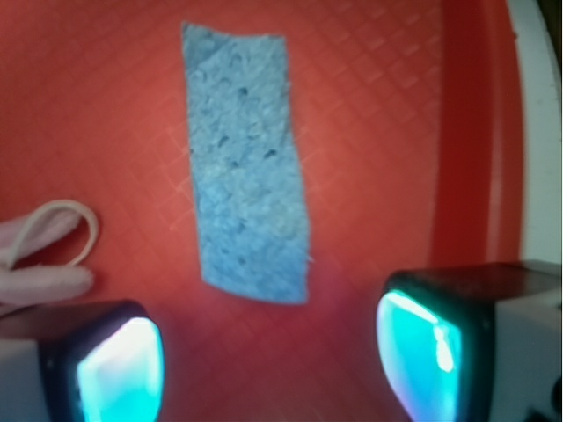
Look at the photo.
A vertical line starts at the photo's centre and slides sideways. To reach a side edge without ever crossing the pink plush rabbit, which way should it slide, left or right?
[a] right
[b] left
a
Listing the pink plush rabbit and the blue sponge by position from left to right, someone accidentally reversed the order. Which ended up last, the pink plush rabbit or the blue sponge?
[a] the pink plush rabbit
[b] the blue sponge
a
